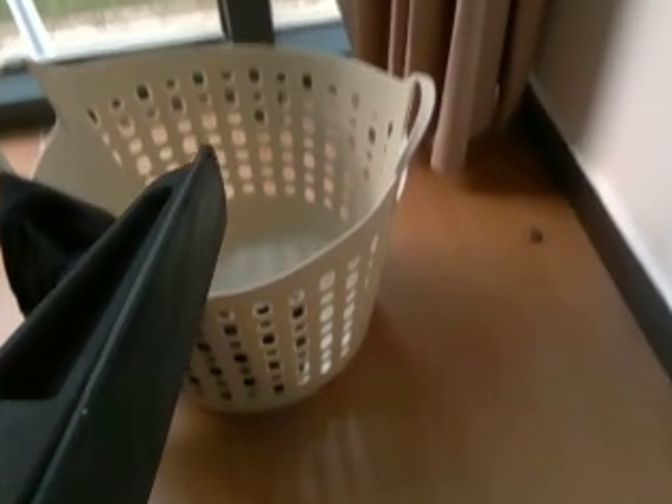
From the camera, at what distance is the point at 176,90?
970 mm

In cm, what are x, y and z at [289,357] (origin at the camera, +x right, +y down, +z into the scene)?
(-5.1, 11.9, 81.1)

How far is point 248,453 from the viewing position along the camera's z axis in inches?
36.06

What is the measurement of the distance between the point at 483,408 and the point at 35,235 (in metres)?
0.574

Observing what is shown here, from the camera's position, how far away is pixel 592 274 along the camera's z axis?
1031 mm

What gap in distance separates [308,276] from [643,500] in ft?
1.636

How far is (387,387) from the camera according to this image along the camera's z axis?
95.2cm

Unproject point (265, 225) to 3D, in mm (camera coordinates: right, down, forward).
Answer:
(-103, -42, 1071)

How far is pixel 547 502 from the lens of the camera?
0.827 metres

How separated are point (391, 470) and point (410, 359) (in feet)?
0.525

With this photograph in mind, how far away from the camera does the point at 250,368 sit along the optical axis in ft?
2.675

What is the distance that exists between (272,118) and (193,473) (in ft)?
1.578

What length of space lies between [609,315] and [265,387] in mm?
505

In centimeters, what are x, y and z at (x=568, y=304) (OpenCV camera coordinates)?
(34.7, 7.8, 100.0)

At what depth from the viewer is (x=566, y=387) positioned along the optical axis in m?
0.919

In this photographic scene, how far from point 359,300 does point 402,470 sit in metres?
0.229

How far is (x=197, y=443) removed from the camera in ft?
3.068

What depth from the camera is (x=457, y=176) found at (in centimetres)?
118.9
